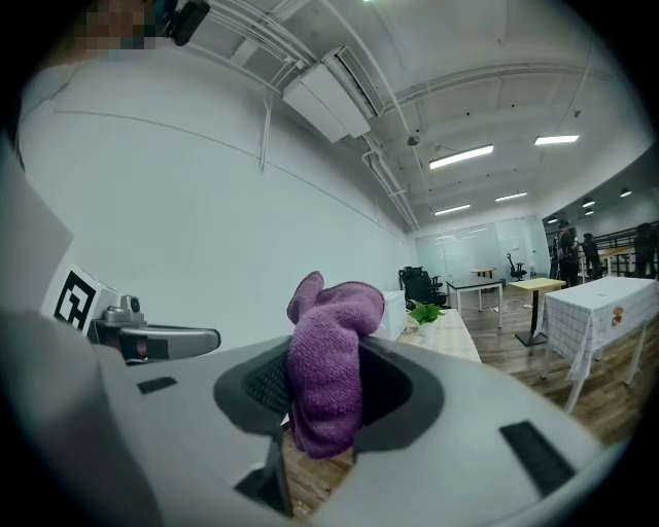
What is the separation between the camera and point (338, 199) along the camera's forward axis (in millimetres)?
1946

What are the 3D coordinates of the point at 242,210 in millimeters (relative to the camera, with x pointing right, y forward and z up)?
(-576, 930, 335)

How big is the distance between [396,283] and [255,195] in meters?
3.50

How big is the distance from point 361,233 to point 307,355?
238.9 cm

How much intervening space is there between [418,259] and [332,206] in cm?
505.7

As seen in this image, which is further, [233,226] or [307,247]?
[307,247]

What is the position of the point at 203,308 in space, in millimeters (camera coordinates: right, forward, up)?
(-669, 675, -254)

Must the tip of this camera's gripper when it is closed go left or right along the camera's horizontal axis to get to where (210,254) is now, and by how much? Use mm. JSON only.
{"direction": "left", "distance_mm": 658}

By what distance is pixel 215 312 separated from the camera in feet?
2.37

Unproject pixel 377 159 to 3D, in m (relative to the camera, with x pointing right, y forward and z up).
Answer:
(0.742, 2.079, 1.564)

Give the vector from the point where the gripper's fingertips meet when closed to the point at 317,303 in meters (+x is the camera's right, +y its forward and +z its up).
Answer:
(-0.002, 0.007, 0.021)

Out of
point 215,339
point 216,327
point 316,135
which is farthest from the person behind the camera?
point 316,135

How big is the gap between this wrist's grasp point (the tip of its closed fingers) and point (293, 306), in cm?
2.9

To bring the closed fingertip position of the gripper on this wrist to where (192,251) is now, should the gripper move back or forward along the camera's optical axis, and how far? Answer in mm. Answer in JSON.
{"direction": "forward", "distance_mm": 562}

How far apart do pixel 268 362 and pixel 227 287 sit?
92.9cm

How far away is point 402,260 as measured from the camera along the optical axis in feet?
14.04

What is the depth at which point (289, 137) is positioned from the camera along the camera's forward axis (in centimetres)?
138.6

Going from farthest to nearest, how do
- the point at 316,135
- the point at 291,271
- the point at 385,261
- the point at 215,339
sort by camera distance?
the point at 385,261
the point at 316,135
the point at 291,271
the point at 215,339

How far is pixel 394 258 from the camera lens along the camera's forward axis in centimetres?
371.0

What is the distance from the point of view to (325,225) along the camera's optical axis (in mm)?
1644

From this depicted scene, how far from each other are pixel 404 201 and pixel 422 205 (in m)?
2.52

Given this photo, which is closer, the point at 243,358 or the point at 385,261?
the point at 243,358

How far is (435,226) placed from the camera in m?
5.00

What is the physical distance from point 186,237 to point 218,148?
0.67 metres

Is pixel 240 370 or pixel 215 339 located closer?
pixel 240 370

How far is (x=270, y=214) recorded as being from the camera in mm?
1102

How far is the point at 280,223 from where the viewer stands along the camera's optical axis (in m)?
1.17
